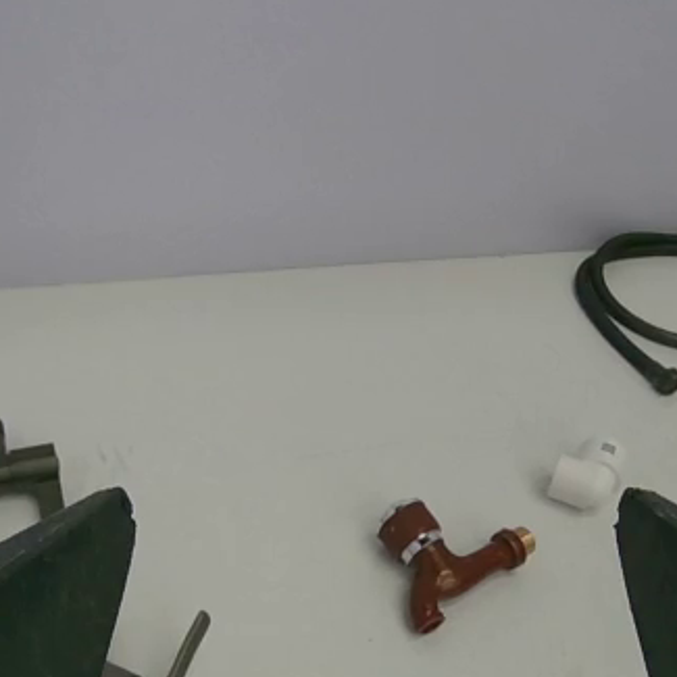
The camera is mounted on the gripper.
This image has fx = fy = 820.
For a robot that picked up the dark red faucet, which way would it carry it to reach the small white elbow fitting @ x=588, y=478, left or right in the frame?

right

Is the small white elbow fitting less than 90 mm wide? Reply YES or NO.

YES

